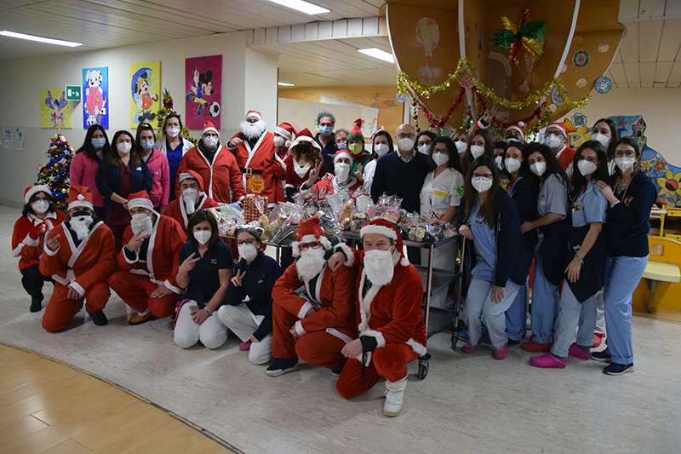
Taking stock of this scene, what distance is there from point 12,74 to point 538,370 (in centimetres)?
1201

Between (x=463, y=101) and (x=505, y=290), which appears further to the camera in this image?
(x=463, y=101)

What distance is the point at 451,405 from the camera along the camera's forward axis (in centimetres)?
283

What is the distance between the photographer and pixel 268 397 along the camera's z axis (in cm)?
288

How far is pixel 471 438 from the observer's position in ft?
8.17

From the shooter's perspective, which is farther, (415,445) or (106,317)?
(106,317)

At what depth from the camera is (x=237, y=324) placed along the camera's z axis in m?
3.55

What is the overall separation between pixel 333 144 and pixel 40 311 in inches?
128

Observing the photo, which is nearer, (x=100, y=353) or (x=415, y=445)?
(x=415, y=445)

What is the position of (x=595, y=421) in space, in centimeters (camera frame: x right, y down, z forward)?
(146, 112, 269)

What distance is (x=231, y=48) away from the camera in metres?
6.82

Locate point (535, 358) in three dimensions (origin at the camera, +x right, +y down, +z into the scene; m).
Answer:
(1.43, 0.96, 3.43)

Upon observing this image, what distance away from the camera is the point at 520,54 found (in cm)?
477

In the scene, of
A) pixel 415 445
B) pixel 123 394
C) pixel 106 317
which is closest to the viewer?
pixel 415 445

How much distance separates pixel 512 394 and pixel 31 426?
279 cm

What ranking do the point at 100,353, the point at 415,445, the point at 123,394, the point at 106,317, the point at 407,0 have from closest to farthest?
the point at 415,445 < the point at 123,394 < the point at 100,353 < the point at 106,317 < the point at 407,0

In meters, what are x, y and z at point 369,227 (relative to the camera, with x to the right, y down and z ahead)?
(0.17, 0.00, 2.81)

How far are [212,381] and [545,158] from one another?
2866mm

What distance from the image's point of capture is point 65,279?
394cm

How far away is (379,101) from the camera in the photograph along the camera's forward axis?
11.2 m

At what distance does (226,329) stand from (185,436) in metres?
1.25

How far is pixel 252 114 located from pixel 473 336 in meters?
3.25

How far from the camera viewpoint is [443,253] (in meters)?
3.84
